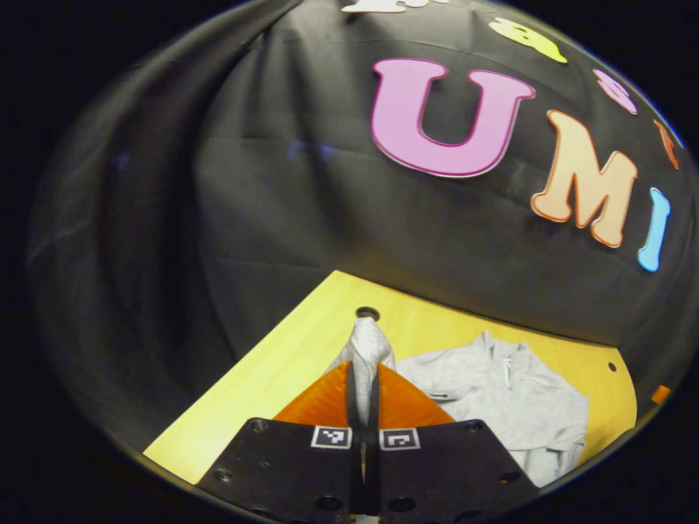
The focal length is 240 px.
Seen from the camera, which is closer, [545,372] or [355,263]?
[545,372]

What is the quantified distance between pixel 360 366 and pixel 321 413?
0.051 metres

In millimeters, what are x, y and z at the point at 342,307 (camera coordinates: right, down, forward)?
(-15, 108, 480)

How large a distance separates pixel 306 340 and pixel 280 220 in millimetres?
320

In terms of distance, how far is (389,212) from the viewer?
1.541ft

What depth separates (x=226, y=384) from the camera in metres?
0.261

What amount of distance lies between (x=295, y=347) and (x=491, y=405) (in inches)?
13.69

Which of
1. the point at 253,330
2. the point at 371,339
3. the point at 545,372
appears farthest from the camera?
the point at 253,330

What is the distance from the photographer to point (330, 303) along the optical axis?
484 mm

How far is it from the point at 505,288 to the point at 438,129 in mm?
419

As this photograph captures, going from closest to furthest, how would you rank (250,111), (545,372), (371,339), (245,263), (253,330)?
(371,339) < (545,372) < (250,111) < (245,263) < (253,330)

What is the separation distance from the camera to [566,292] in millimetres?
388

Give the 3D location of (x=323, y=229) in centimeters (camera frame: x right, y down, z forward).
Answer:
(-6.1, -8.5, 53.5)

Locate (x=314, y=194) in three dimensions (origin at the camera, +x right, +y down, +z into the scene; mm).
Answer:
(-78, -169, 494)

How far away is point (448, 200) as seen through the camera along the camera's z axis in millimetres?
414

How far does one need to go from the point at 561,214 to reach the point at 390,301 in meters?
0.456

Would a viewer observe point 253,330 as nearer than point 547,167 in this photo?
No

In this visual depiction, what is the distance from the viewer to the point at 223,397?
24.0 centimetres

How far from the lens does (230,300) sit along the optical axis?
2.134 feet

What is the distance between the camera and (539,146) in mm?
289

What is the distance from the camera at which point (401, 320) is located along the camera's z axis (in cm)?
46.3

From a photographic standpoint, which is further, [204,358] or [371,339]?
[204,358]

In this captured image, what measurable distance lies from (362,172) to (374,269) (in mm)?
255
